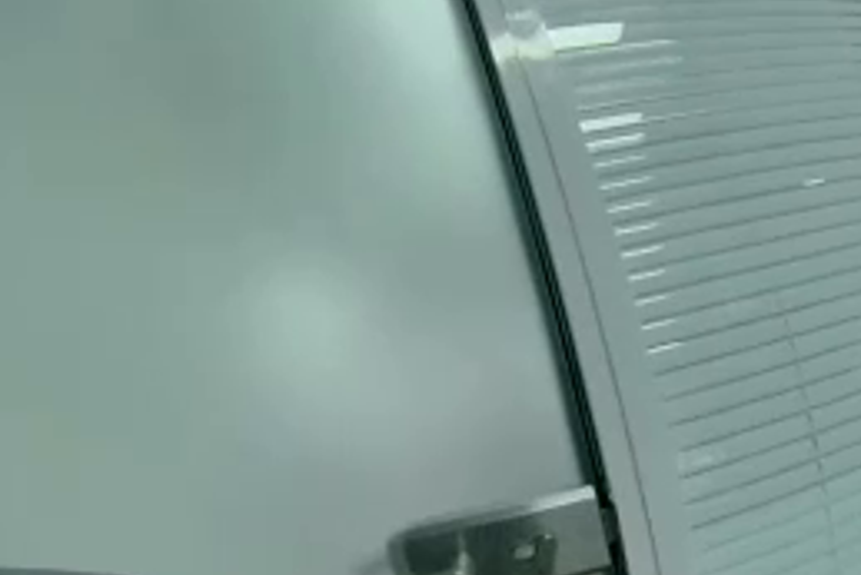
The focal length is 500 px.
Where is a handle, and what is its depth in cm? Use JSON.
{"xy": [506, 540], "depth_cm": 36.9}
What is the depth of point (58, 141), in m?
0.43
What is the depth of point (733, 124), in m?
0.41
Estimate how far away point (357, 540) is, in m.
0.39
